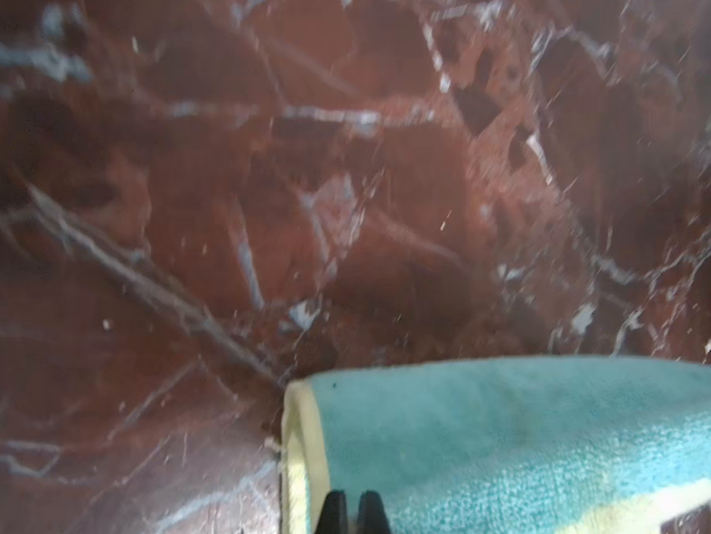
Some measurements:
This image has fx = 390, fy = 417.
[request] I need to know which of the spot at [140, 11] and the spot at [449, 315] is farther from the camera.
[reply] The spot at [449, 315]
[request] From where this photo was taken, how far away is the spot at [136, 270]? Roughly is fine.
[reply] 13 centimetres
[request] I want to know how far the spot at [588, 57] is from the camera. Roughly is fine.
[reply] 24 centimetres
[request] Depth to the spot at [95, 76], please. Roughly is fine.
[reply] 13 centimetres
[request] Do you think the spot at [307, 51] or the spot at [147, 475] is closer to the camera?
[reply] The spot at [147, 475]
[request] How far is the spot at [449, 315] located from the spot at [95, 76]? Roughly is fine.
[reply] 16 centimetres
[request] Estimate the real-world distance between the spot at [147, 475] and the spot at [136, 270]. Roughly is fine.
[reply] 6 centimetres
